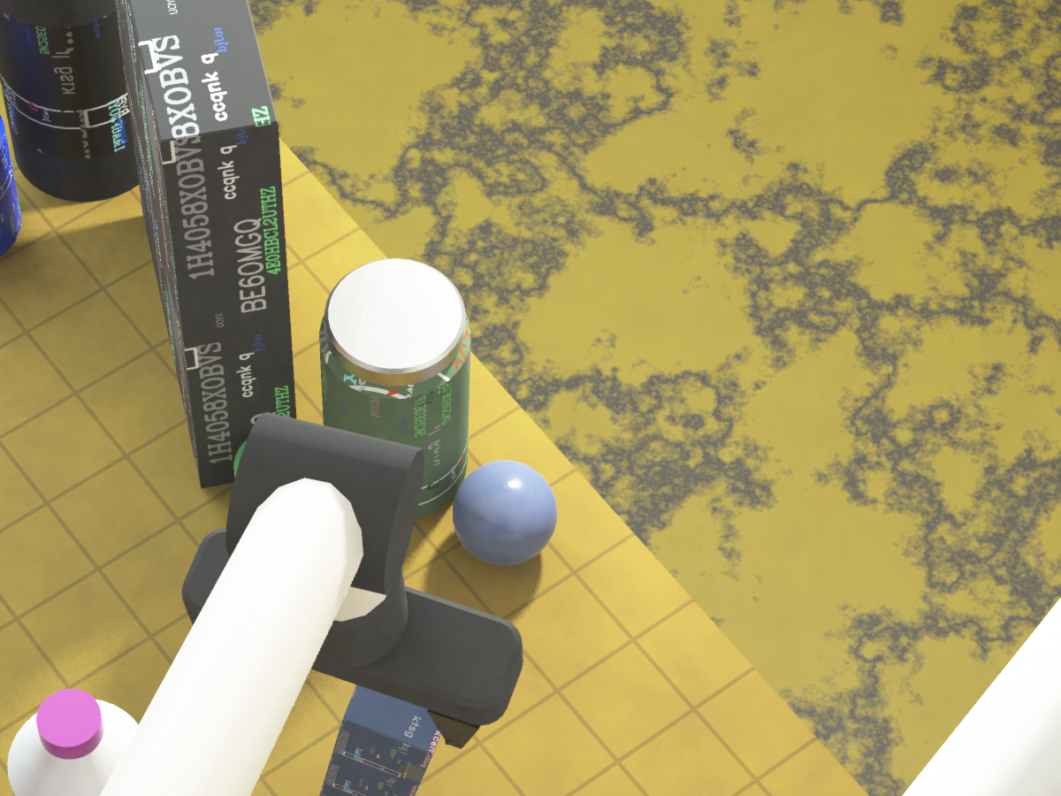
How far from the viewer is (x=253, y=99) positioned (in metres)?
1.355

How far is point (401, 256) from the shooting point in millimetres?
2560

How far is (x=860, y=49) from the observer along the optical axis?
106.53 inches

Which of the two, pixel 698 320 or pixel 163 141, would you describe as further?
pixel 698 320

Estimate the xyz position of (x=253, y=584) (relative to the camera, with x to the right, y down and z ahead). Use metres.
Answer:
(-0.094, 0.063, 0.990)

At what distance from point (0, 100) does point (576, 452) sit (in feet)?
2.076

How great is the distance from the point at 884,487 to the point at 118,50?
3.362 feet

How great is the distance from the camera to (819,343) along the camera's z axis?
252.4cm

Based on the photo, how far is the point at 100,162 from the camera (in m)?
1.672

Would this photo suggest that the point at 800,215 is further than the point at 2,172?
Yes

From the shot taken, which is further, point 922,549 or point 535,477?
point 922,549

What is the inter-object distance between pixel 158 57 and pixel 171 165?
0.053 metres

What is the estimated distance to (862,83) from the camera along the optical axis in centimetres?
268.4

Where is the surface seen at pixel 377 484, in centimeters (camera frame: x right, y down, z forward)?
(-5.5, 3.1, 105.0)

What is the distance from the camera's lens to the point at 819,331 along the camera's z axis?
2.531 meters

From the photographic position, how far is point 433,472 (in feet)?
5.092

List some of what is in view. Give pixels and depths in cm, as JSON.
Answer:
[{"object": "box", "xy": [380, 747], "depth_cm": 128.4}, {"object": "ball", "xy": [504, 513], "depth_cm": 153.4}]

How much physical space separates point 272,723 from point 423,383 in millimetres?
545
